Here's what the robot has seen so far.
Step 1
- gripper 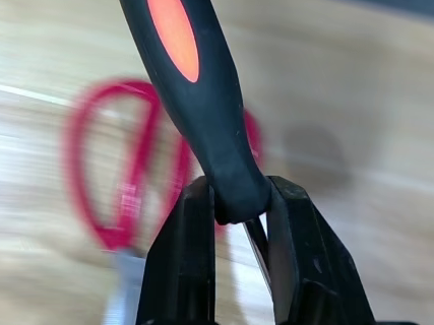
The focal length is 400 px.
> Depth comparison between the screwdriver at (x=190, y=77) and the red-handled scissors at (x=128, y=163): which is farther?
the red-handled scissors
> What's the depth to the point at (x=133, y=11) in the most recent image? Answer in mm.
103 millimeters
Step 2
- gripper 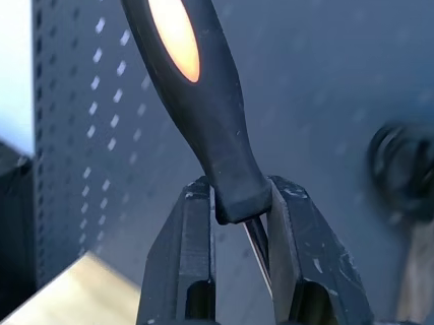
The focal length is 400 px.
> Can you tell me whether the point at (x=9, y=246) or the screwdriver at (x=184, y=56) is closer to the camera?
the screwdriver at (x=184, y=56)
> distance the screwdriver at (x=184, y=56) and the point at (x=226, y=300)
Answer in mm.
289 millimeters
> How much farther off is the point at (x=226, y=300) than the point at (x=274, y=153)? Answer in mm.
89 millimeters
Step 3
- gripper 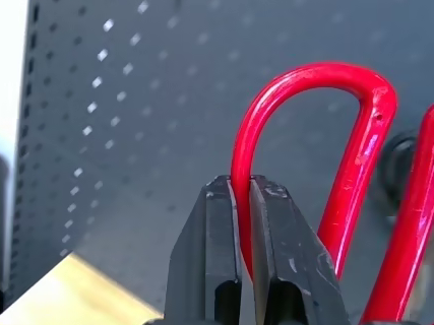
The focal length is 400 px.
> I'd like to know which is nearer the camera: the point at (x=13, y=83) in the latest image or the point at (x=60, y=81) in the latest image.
the point at (x=60, y=81) in the latest image
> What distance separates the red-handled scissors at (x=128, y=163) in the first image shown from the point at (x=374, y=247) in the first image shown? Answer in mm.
128 millimeters
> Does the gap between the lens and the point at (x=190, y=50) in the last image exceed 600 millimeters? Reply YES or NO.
NO
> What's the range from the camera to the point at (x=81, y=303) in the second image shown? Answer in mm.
397 millimeters
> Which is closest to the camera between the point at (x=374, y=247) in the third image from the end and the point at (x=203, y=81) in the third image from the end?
the point at (x=203, y=81) in the third image from the end
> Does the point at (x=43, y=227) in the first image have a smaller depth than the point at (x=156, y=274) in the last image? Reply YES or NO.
YES
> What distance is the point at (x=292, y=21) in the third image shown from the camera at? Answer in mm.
240 millimeters
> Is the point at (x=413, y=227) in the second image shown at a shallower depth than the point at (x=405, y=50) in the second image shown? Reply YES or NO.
NO
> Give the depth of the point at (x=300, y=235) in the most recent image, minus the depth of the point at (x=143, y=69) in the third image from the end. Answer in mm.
-122 millimeters
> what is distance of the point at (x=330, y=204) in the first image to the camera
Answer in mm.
199 millimeters
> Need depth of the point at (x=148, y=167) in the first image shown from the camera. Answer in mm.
199 millimeters
